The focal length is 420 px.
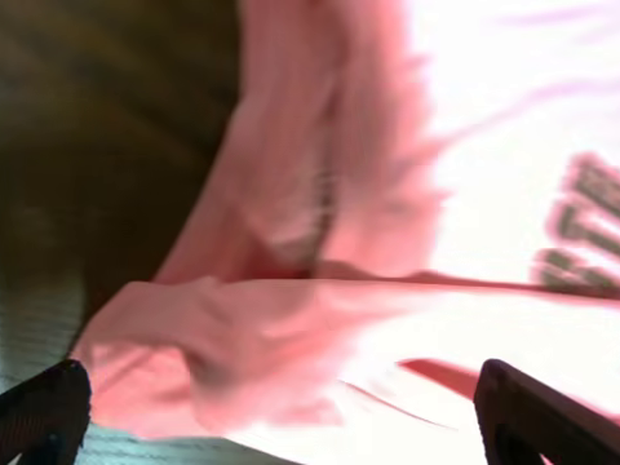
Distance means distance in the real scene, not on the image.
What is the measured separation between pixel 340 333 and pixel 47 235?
10.1cm

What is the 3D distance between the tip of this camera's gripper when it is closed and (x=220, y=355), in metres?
0.045

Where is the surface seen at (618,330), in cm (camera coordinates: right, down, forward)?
(15.5, 4.9, 22.3)

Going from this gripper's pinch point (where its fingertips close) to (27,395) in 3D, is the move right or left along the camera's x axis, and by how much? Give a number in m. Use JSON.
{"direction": "left", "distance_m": 0.041}

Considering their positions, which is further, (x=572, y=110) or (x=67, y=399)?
(x=572, y=110)

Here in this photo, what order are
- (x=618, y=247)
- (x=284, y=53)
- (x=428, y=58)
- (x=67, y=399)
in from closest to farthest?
(x=67, y=399), (x=284, y=53), (x=428, y=58), (x=618, y=247)

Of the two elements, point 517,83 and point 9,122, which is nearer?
point 9,122

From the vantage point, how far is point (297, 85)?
0.452ft

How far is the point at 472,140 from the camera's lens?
0.171 metres

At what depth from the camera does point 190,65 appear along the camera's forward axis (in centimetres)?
12.3

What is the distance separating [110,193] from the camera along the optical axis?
4.63 inches

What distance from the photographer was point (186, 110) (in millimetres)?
124

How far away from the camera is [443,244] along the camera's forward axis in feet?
0.560

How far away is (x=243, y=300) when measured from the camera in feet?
0.453

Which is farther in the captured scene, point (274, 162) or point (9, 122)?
point (274, 162)

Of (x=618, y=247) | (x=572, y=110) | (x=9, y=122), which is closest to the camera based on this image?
(x=9, y=122)

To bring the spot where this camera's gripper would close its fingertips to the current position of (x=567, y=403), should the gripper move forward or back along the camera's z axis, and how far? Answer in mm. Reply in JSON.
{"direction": "back", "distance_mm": 20}

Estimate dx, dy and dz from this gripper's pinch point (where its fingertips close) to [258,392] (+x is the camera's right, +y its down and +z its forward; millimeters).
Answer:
(-9, 20, 47)

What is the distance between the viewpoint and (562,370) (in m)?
0.210

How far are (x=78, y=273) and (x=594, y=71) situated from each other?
22.3 cm

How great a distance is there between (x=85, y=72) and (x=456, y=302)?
0.156m

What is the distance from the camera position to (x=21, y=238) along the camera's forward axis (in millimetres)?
109

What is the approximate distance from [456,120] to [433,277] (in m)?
0.061

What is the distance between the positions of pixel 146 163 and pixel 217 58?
0.126ft

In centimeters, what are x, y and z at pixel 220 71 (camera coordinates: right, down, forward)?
(-2.8, -4.9, 12.7)

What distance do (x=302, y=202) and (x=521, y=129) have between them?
102 mm

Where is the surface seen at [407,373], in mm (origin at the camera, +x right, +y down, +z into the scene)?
(38, 56, 170)
